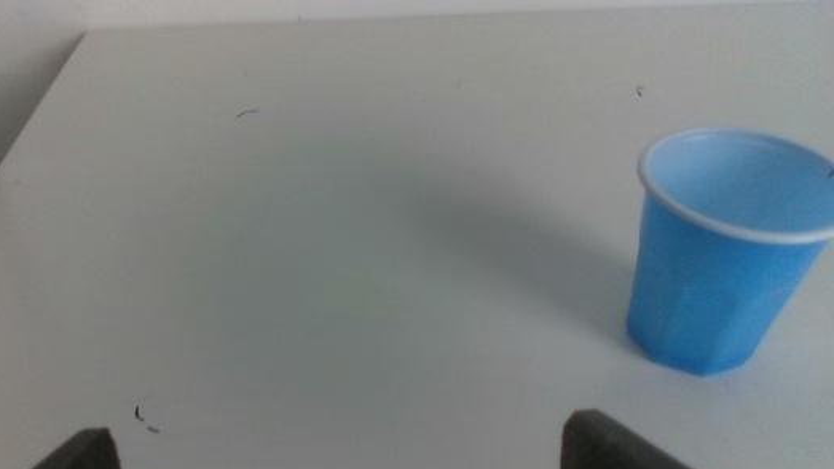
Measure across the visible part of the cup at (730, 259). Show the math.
True span: about 9.2 cm
Edges: (723, 370), (740, 132)
Span in the image = sqrt((740 - 723)^2 + (370 - 132)^2) = 239 px
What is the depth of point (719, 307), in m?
0.261
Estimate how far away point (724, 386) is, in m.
0.283
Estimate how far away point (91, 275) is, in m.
0.358
